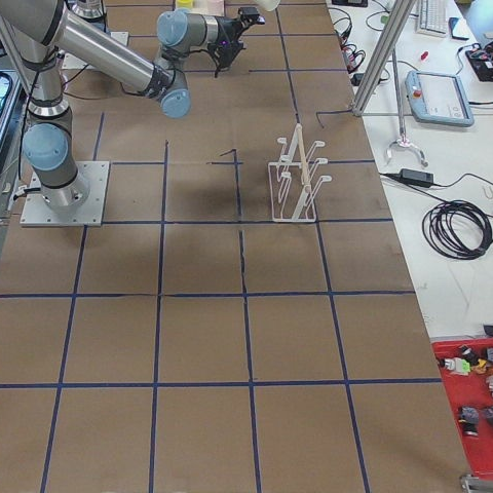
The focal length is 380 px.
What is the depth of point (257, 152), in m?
1.315
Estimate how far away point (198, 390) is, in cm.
93.6
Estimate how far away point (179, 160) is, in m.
1.304
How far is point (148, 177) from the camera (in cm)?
127.1
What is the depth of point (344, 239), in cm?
114.6
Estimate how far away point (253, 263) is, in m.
1.109
